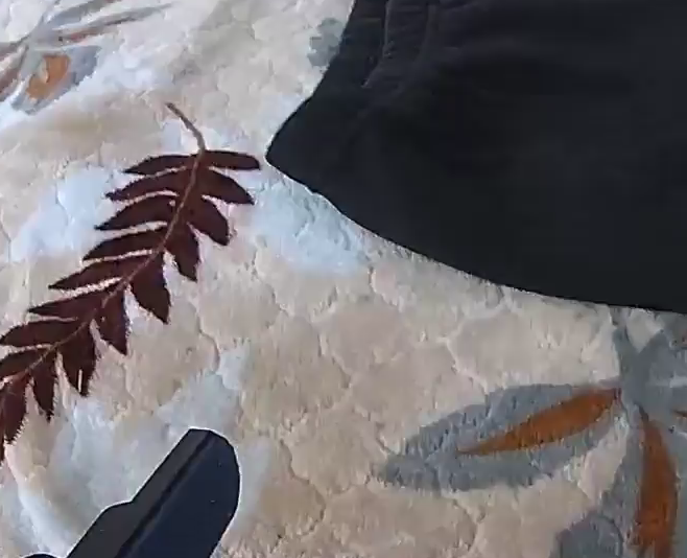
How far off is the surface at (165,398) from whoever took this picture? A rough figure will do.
Around 8 inches

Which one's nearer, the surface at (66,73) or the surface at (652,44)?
The surface at (652,44)

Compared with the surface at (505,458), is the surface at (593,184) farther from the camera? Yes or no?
Yes

